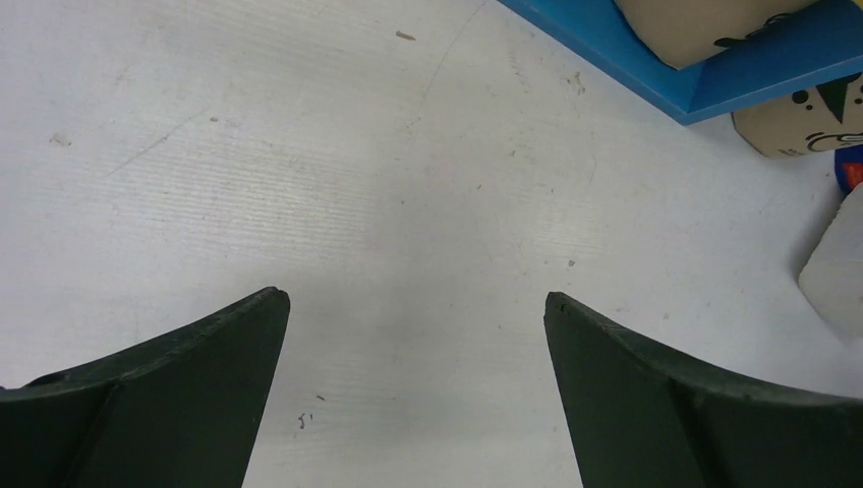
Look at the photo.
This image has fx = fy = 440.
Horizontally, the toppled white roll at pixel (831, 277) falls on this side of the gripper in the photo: right
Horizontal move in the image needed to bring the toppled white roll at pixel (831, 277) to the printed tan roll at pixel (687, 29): left.
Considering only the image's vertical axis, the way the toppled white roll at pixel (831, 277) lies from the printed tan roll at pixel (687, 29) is down.
